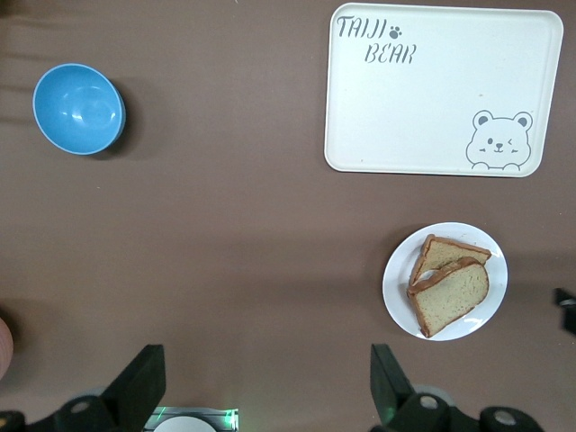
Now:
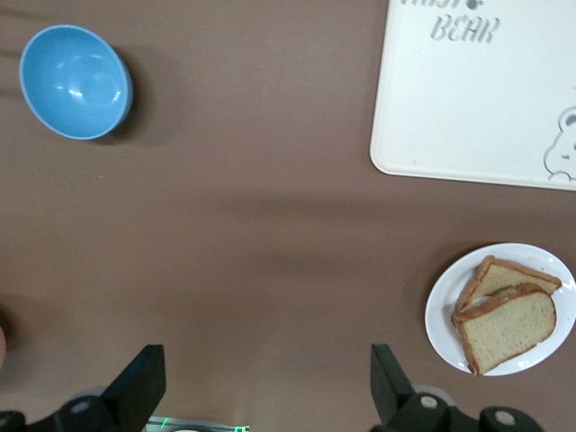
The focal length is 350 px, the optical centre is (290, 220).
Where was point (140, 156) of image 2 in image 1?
[133, 167]
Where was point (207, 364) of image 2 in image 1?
[197, 351]
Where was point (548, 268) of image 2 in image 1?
[479, 242]
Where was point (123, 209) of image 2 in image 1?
[119, 214]
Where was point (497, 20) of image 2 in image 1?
[414, 46]
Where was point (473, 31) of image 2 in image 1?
[397, 55]
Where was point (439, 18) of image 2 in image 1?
[370, 46]
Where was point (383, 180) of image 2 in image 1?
[337, 176]
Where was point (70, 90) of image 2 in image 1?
[73, 115]
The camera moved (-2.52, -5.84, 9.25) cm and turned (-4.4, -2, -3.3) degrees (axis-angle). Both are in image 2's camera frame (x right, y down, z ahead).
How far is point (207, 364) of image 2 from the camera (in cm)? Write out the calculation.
Same point in image 1: (197, 351)
Lens distortion: small
Without the rotation = (197, 351) rotated by (4.4, 2, 3.3) degrees = (206, 315)
Disparity in y = 315 - 364 = -49 px
Pixels from centre = 315 - 220 = 95 px
Depth = (focal length * move down - pixels from centre * move ahead) / disparity = (350 * (-5.84) - 95 * 9.25) / (-49) = (-2044 - 878.75) / (-49) = -2922.75 / (-49) = 59.6 cm
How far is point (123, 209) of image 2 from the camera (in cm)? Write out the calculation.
Same point in image 1: (119, 214)
Lens distortion: small
Without the rotation = (119, 214) rotated by (4.4, 2, 3.3) degrees = (134, 178)
Disparity in y = 178 - 209 = -31 px
Pixels from centre = 178 - 220 = -42 px
Depth = (focal length * move down - pixels from centre * move ahead) / disparity = (350 * (-5.84) - (-42) * 9.25) / (-31) = (-2044 - (-388.5)) / (-31) = -1655.5 / (-31) = 53.4 cm
